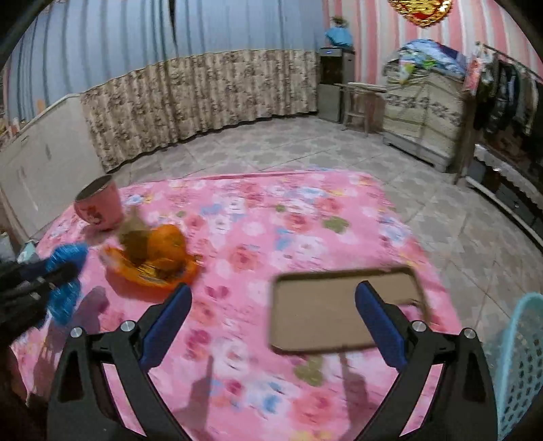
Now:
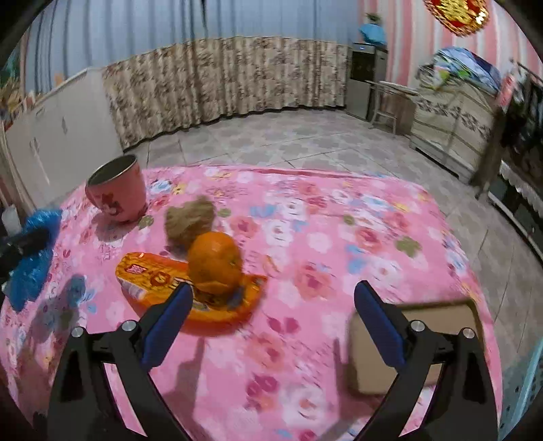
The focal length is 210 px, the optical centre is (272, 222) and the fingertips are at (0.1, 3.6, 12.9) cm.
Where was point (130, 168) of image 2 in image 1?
[107, 184]
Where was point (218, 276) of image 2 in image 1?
[166, 254]
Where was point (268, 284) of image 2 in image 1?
[208, 262]
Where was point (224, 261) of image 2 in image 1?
[169, 243]
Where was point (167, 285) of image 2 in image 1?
[136, 269]
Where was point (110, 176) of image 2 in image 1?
[92, 192]
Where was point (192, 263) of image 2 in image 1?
[150, 247]
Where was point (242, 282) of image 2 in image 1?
[185, 259]
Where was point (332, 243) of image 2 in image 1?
[263, 228]
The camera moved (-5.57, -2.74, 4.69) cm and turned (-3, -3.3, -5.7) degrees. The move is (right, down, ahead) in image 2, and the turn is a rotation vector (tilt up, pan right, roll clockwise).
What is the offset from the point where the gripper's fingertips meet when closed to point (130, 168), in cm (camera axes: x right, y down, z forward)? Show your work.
Same point in image 1: (107, 184)
Lens distortion: too large to triangulate
Estimated depth ≈ 19.1 cm
Right of the camera ≈ -16.1 cm
Down from the camera ≈ -6.2 cm
Offset = (right, down, depth) − fingertips = (-16.1, -6.2, 19.1) − (0.1, 3.6, 12.9) = (-16.2, -9.8, 6.2) cm
If I closed now, would that point be between the fingertips? no
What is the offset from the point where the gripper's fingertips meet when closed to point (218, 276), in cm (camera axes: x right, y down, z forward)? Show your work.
Same point in image 1: (166, 254)
Lens distortion: large, but it has little effect on this depth
Corrected for the turn = (166, 254) rotated by (3, 3.3, 5.7) degrees = (179, 232)
Disparity in y = 232 − 276 = -44 px
Pixels from centre = 232 − 222 = 10 px
Depth = (focal length × move down − pixels from centre × move ahead) / disparity = (210 × (-2.74) − 10 × 4.69) / (-44) = (-575.4 − 46.9) / (-44) = -622.3 / (-44) = 14.1 cm
Right of the camera ≈ -3.9 cm
Down from the camera ≈ 3.8 cm
Offset = (right, down, depth) − fingertips = (-3.9, 3.8, 14.1) − (0.1, 3.6, 12.9) = (-4.0, 0.2, 1.2) cm
If I closed now, would that point be between the fingertips? maybe
